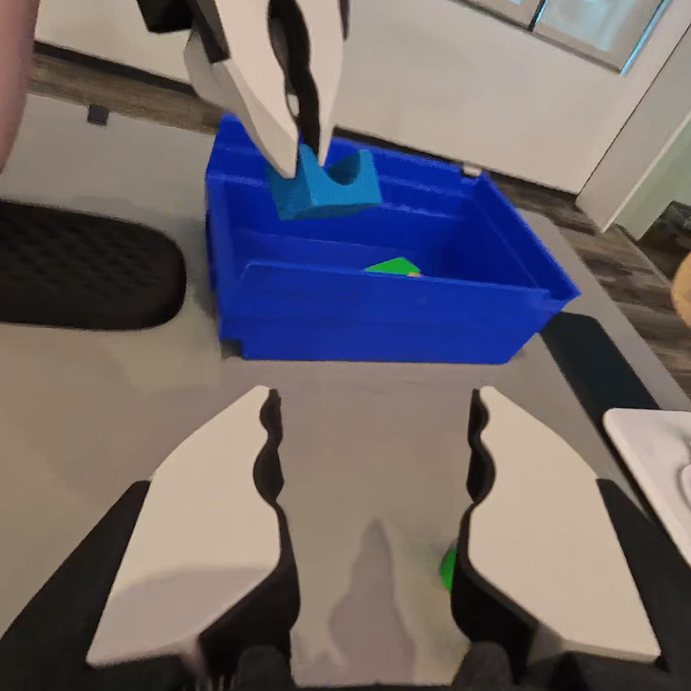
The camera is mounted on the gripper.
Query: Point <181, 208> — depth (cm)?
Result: About 49.8 cm.
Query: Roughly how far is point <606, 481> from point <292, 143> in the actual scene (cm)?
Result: About 21.1 cm.
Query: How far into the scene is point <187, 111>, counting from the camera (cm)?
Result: About 248.1 cm.
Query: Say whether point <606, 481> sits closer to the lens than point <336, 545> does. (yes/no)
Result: Yes.
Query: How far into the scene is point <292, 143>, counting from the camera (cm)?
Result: About 23.7 cm.
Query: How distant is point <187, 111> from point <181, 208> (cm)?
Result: About 228.9 cm.
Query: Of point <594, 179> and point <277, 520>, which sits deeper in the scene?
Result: Point <594, 179>.
